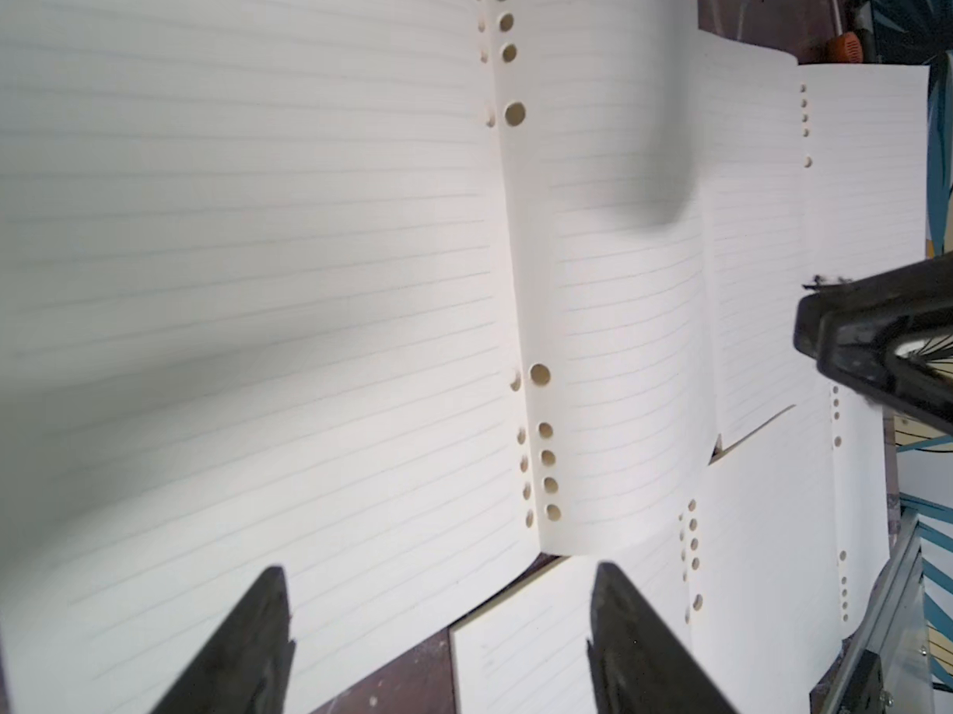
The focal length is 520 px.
Operator: If a person has spotted the notebook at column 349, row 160, is looking rightward in the picture the right advice for finding the page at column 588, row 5?
Robot: yes
Operator: With zero at the image's left edge, would a horizontal ruler reading at the page exceed one at the notebook?
Robot: yes
